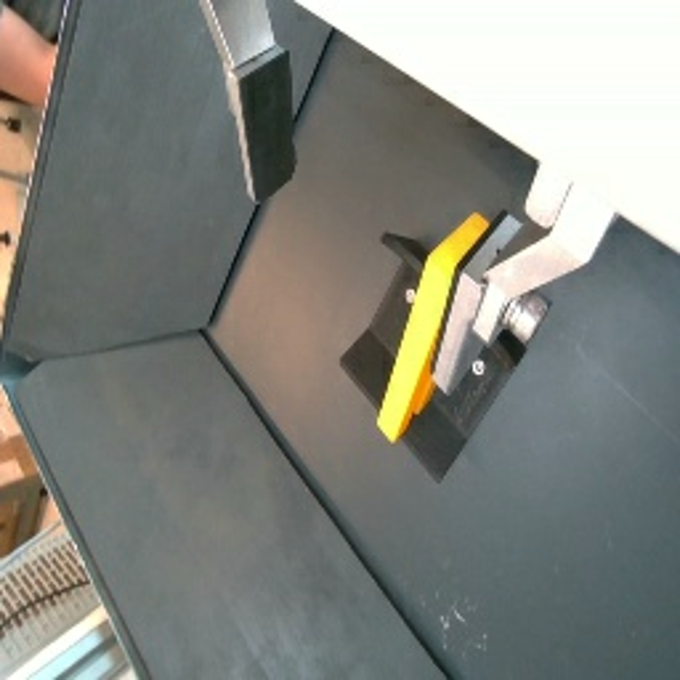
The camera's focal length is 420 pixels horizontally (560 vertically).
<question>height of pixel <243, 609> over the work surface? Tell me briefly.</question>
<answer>It's 8.5 centimetres up.</answer>
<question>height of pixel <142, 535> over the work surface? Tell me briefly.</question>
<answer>It's 11.4 centimetres up.</answer>
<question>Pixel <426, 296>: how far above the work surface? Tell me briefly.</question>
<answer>Its height is 12.6 centimetres.</answer>
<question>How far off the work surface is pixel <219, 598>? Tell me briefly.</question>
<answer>Its height is 9.4 centimetres.</answer>
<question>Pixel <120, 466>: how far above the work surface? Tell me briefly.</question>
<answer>It's 10.4 centimetres up.</answer>
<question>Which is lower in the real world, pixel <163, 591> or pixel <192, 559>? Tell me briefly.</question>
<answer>Pixel <192, 559> is lower.</answer>
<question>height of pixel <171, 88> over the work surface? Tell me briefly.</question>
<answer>Its height is 8.5 centimetres.</answer>
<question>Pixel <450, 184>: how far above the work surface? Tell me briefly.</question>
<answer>It's 0.0 centimetres up.</answer>
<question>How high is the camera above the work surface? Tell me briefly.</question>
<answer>It's 37.2 centimetres up.</answer>
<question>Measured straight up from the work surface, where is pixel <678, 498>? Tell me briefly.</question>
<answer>It's 0.0 centimetres up.</answer>
